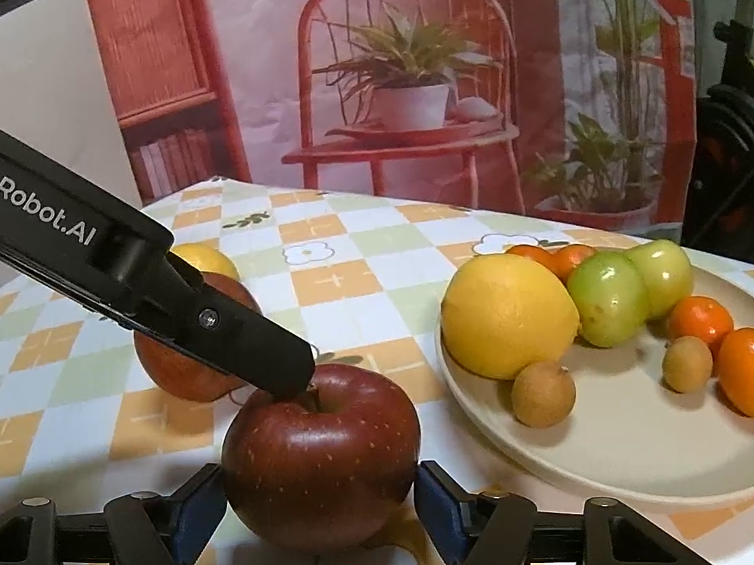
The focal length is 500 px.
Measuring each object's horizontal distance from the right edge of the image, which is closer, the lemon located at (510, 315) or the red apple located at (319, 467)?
the lemon
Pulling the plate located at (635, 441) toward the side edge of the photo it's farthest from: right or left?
left
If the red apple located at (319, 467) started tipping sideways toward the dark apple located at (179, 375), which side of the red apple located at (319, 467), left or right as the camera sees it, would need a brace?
left
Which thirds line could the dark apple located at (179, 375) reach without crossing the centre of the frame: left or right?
left
